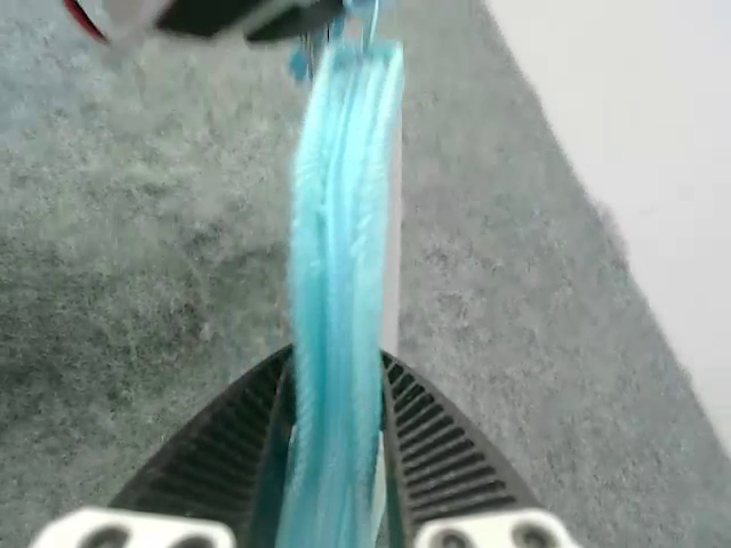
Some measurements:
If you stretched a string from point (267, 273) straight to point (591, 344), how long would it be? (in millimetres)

261 millimetres

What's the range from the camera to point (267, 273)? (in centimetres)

29.6 centimetres

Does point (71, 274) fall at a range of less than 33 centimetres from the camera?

yep

